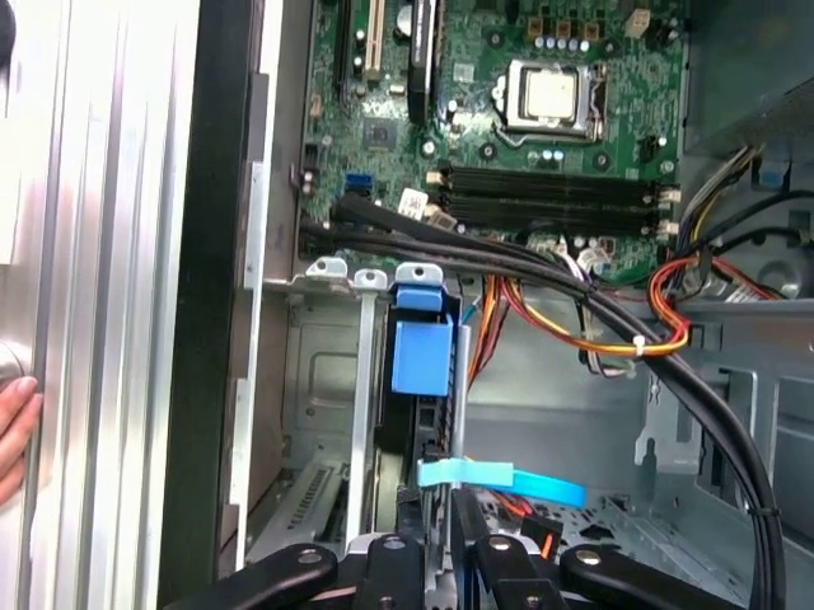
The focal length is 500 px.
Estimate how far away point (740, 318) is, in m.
0.258
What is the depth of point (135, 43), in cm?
34.3
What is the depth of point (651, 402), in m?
0.285
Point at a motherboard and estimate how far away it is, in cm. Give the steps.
Location: (501, 120)
Edge pixels: (305, 127), (680, 142)
Size in the image = sqrt((680 - 305)^2 + (142 - 127)^2) = 375 px
True size ≈ 24.7 cm
Depth = focal length * true size / size in the image = 500 * 24.7 / 375 = 32.9 cm
